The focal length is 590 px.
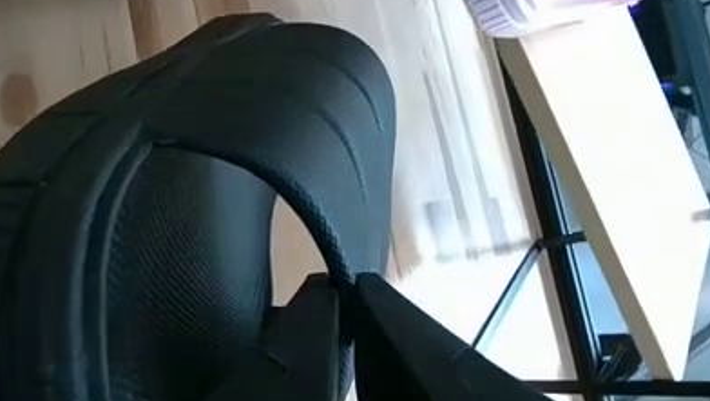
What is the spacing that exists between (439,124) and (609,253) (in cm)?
21.0

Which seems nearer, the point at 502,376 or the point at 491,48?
the point at 502,376

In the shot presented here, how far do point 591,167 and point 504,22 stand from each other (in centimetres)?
10.6

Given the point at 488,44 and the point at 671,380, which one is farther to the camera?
the point at 488,44

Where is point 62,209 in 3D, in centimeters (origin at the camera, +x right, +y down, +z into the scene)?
(-4.7, 0.1, 9.0)

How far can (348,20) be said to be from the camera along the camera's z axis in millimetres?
450

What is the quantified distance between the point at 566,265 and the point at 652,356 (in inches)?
9.76

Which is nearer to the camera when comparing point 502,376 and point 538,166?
point 502,376

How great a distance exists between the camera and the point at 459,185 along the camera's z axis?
510 millimetres

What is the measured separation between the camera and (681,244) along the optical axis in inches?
16.28

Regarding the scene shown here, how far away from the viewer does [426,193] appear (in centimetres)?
47.2

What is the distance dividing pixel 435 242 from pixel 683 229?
0.549 ft

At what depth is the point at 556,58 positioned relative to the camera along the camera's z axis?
33.2 cm

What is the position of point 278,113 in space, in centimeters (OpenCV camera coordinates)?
(-1.5, -1.7, 11.3)

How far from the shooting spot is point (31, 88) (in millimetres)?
261

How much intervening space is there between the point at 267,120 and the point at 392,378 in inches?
2.22

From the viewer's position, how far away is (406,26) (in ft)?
1.666

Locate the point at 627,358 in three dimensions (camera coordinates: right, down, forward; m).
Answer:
(0.268, 0.156, 0.610)

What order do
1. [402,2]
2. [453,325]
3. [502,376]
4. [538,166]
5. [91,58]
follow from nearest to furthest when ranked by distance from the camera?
1. [502,376]
2. [91,58]
3. [453,325]
4. [402,2]
5. [538,166]

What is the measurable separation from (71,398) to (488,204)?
486mm

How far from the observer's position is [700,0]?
302.8 centimetres

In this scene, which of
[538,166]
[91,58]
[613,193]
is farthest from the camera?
[538,166]

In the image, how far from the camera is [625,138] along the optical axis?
1.247ft
